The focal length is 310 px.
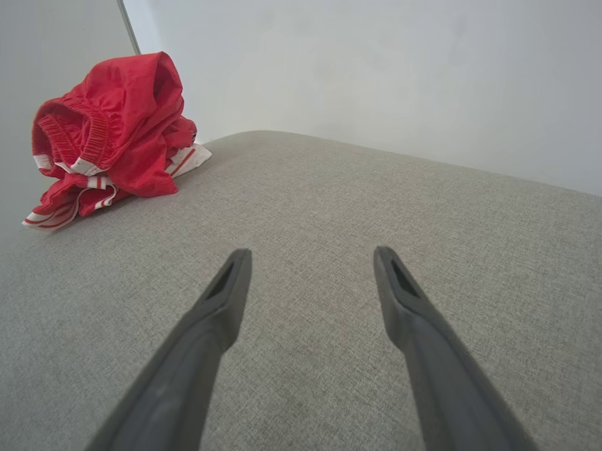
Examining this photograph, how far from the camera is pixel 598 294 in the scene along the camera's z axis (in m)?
0.159

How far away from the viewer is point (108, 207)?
36.7 centimetres

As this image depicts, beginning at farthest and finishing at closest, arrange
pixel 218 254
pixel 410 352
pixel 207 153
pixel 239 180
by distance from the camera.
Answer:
pixel 207 153, pixel 239 180, pixel 218 254, pixel 410 352

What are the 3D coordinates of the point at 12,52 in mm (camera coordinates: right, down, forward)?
(-655, -394, 741)

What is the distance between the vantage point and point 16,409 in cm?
18.3

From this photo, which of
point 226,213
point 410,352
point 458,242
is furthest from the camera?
point 226,213

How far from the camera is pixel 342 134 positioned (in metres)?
0.644

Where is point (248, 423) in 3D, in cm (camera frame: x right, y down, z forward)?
(-2.6, 9.5, 14.3)

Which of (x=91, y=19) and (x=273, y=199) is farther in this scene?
(x=91, y=19)

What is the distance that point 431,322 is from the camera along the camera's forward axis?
0.073m

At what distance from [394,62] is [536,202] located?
0.357 metres

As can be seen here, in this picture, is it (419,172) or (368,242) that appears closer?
(368,242)

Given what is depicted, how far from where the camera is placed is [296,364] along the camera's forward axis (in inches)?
6.28

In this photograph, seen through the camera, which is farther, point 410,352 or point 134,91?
point 134,91

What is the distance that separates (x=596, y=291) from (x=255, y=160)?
1.158 feet

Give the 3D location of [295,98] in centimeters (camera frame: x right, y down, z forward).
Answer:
(-0.9, -27.6, 69.5)

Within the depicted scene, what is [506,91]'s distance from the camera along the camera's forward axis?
1.359 feet

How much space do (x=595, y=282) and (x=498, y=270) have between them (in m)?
0.054

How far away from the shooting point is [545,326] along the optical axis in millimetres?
148

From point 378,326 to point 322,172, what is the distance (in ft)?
0.692

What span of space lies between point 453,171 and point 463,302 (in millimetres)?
203

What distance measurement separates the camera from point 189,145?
1.232 ft

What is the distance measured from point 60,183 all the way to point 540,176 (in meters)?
0.600
